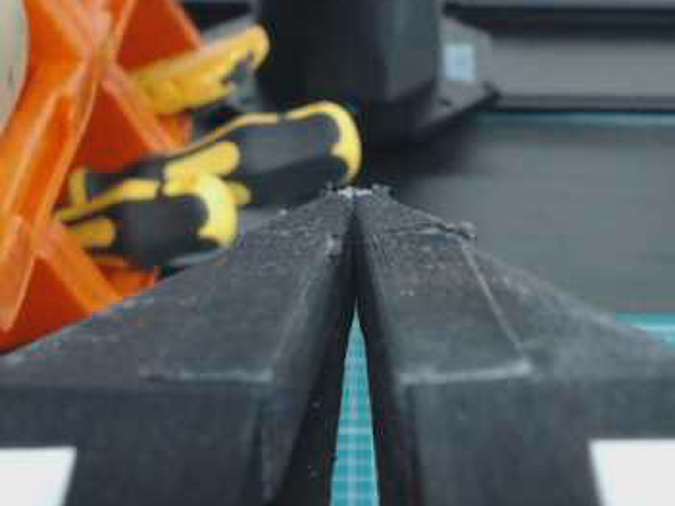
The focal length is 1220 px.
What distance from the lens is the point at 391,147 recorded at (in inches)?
30.20

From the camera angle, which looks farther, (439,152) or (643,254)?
(439,152)

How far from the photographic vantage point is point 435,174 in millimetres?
751

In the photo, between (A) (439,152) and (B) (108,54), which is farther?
(A) (439,152)

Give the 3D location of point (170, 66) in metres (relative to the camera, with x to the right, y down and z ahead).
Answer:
(-0.067, -0.075, 0.490)

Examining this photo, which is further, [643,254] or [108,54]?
[643,254]

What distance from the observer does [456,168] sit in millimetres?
756

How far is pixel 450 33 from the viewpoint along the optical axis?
875mm

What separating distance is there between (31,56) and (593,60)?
2.160 ft

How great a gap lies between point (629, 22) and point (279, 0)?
1.094 ft

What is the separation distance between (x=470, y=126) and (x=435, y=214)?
11.3 cm

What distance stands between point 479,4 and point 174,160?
22.72 inches

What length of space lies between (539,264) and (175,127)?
262 millimetres

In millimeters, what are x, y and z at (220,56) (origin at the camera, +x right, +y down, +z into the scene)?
(-47, -78, 485)

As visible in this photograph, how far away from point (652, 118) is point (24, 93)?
60.1cm

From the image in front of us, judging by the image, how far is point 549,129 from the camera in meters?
0.80

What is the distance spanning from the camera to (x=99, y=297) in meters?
0.37

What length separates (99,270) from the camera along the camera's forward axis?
0.40 metres

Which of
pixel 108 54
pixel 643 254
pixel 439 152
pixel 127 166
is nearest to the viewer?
pixel 108 54

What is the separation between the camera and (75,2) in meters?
0.31

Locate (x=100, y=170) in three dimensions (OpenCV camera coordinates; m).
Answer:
(-0.083, -0.029, 0.432)

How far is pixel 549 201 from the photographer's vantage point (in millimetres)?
728

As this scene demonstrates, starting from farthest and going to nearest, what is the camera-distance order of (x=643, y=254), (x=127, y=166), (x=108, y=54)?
(x=643, y=254) → (x=127, y=166) → (x=108, y=54)
